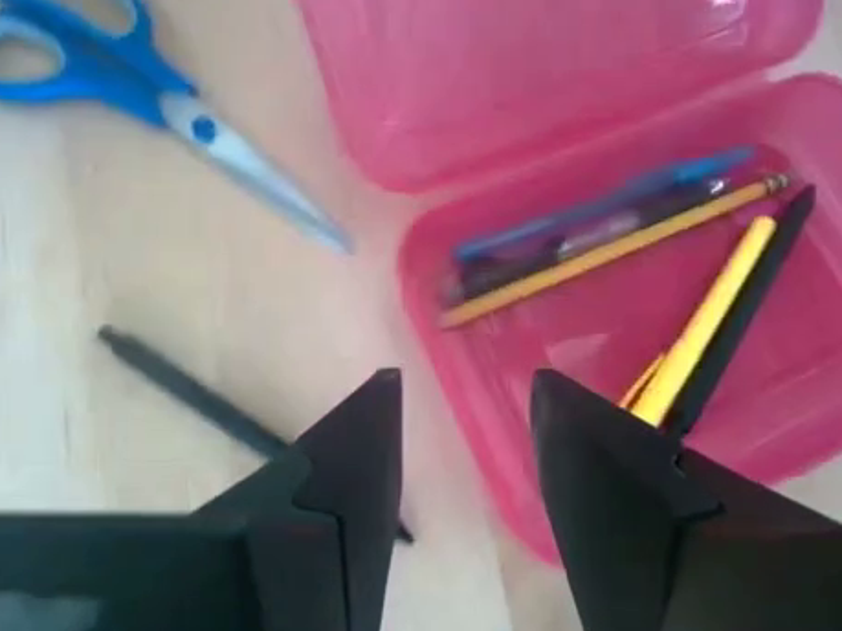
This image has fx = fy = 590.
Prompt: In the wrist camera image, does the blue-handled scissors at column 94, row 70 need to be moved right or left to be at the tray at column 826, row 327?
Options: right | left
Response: right

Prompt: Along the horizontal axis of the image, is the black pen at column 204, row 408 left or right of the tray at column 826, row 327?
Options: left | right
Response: left

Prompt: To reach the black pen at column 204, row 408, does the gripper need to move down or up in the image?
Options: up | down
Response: down

